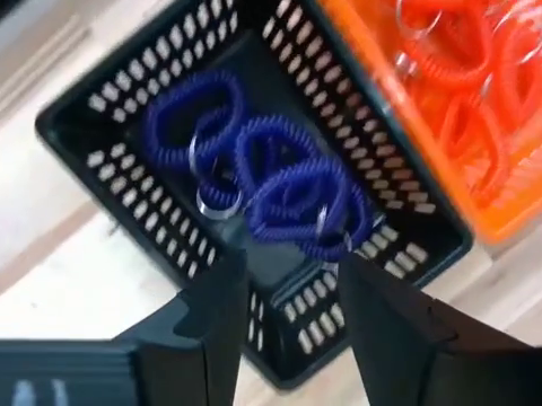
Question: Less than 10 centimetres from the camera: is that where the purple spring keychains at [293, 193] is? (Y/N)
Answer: N

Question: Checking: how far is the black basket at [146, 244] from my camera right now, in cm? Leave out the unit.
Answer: 14.3

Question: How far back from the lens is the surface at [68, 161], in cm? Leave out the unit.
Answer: 13.4

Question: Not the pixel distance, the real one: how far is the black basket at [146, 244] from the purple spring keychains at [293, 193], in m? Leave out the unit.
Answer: 0.070

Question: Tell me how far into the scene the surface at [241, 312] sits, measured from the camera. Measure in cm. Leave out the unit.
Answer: 8.9

